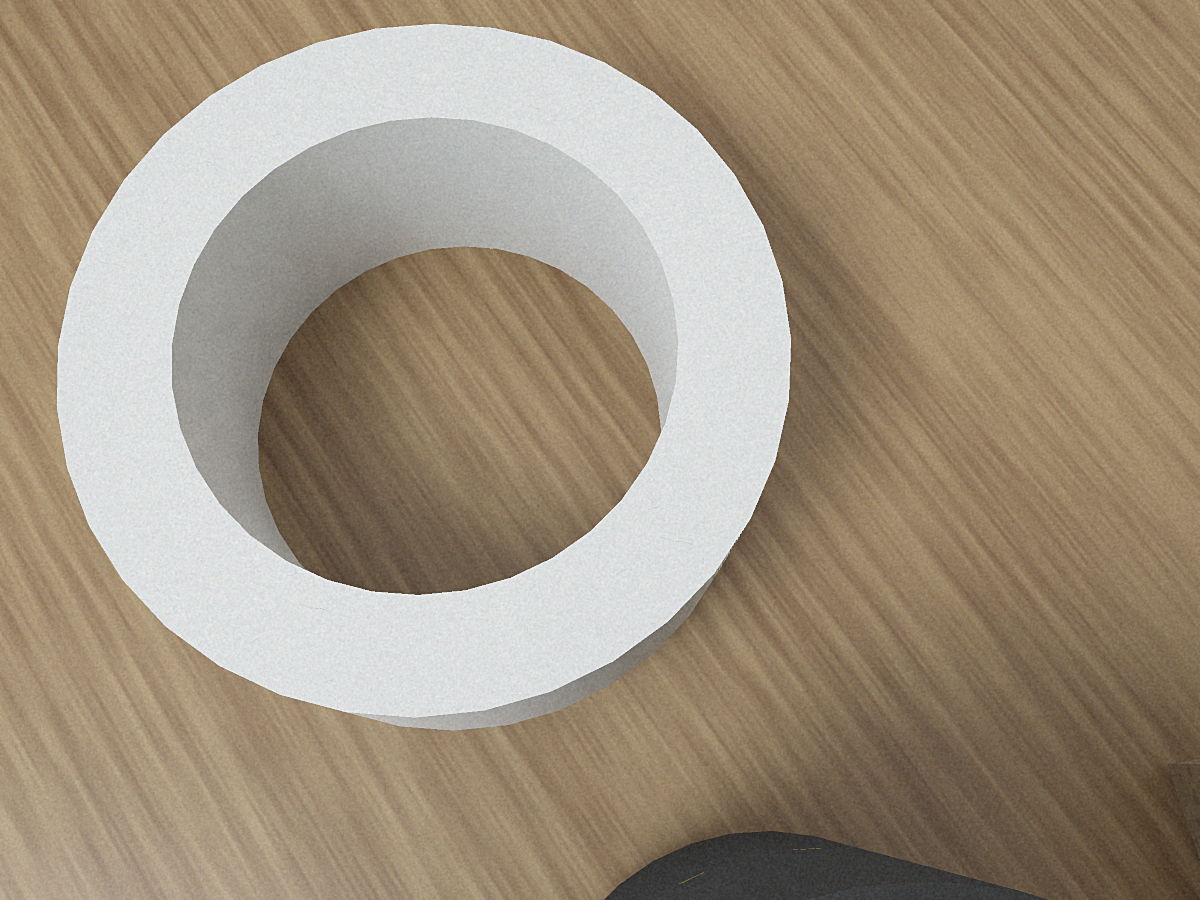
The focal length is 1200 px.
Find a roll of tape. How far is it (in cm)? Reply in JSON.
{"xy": [353, 202], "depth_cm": 21.0}
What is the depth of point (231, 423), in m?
0.21
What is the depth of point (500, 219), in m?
0.22
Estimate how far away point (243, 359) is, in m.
0.21
